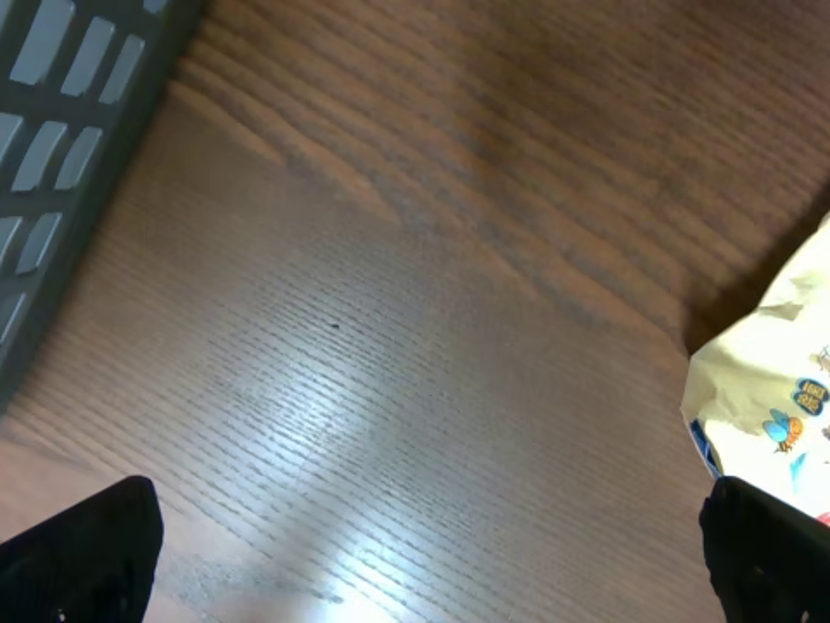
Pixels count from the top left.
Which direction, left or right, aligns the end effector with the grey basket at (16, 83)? Left
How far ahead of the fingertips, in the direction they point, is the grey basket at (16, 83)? 0.093 m
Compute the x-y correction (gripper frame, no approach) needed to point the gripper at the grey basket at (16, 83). 0.112 m left, 0.062 m up
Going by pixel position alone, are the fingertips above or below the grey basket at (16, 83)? Below
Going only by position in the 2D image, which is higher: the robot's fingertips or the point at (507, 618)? The robot's fingertips
